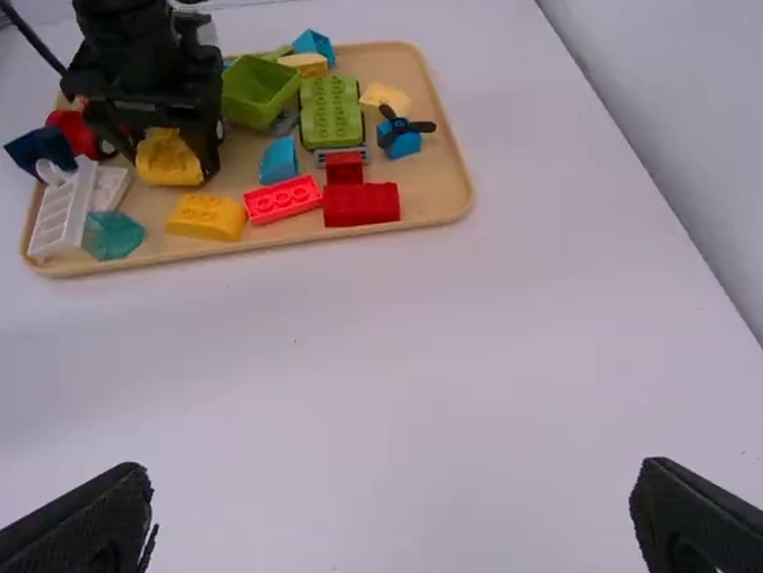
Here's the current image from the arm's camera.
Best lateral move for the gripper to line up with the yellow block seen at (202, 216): left.
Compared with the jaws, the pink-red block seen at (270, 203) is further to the left in the image.
